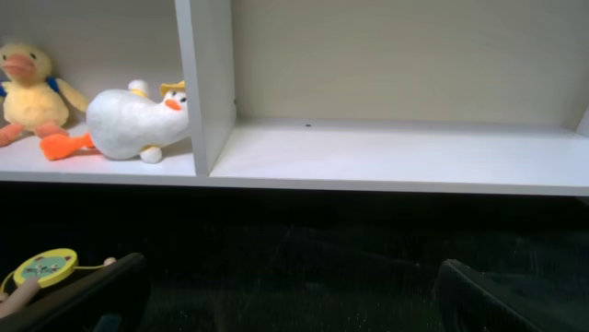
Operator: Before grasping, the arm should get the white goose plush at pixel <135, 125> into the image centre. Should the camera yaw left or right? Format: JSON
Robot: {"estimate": "left"}
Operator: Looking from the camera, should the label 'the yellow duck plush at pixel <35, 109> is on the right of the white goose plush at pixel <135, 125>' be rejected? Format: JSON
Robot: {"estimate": "yes"}
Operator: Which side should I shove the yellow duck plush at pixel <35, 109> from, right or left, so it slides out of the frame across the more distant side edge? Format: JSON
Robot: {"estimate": "left"}
